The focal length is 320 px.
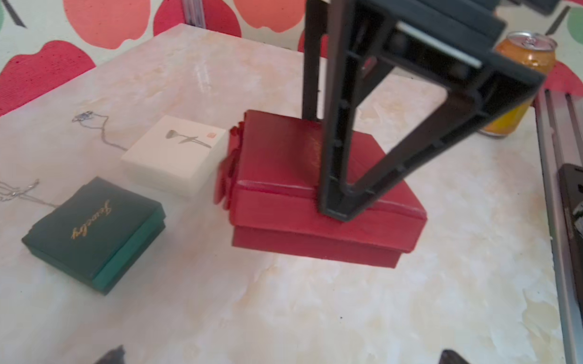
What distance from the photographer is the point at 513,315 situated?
27.5 centimetres

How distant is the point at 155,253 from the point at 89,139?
0.715ft

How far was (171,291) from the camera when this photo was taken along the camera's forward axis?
0.915 ft

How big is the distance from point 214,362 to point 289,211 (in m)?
0.172

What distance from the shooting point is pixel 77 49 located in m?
0.558

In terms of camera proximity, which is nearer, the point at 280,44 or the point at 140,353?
the point at 140,353

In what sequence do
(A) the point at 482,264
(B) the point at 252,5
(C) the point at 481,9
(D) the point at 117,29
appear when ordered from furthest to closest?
(B) the point at 252,5, (D) the point at 117,29, (A) the point at 482,264, (C) the point at 481,9

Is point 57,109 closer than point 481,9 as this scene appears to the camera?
No

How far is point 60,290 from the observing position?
276 millimetres

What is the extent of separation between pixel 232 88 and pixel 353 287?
0.365 m

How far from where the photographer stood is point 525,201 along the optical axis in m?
0.368

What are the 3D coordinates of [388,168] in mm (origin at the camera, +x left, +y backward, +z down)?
(-36, -120, -5)

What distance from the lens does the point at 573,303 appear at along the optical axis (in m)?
0.286

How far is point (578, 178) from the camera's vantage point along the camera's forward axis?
38.2cm

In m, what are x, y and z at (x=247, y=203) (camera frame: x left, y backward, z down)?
(0.018, -0.127, 0.008)

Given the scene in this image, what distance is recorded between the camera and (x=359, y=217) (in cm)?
13.5

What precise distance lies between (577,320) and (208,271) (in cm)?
32.2
